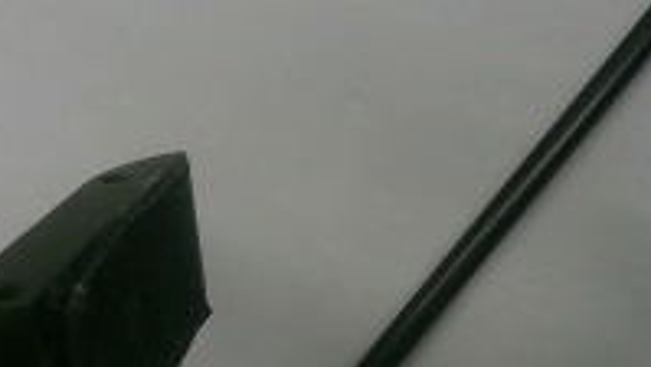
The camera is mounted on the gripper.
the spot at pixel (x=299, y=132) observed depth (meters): 0.13
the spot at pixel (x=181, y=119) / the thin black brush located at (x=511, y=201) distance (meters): 0.06
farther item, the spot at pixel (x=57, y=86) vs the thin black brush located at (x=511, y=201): spot at pixel (x=57, y=86)
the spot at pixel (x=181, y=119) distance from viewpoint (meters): 0.14
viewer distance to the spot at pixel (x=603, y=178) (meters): 0.12
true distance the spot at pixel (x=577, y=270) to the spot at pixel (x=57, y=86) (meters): 0.10
